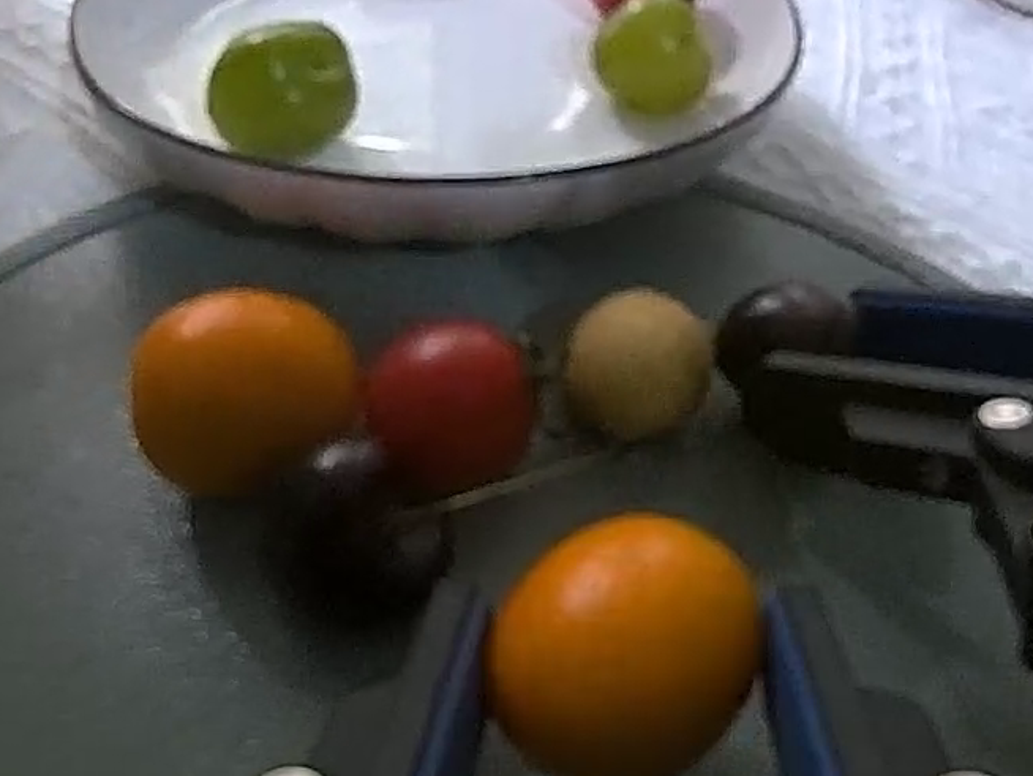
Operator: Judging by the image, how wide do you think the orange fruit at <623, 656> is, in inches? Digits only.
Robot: 1.4
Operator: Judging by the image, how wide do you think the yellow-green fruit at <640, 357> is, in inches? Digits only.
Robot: 1.0
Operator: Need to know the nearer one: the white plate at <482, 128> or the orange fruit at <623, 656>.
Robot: orange fruit
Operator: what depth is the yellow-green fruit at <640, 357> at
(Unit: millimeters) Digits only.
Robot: 158
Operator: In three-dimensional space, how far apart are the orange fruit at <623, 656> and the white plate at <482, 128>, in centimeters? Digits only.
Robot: 14.6
